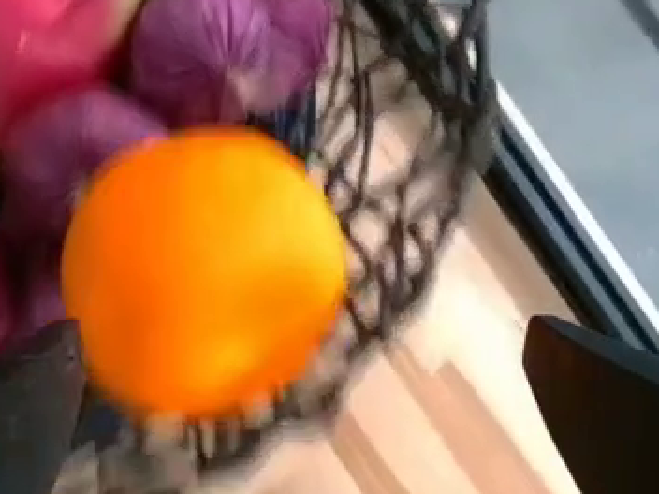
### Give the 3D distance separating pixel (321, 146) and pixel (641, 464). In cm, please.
21.0 cm

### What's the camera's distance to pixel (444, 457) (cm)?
27.7 cm

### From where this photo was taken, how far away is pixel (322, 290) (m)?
0.142 m

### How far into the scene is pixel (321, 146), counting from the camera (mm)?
276 mm

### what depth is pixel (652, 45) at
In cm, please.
172.5 cm

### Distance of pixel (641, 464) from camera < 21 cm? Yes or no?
yes

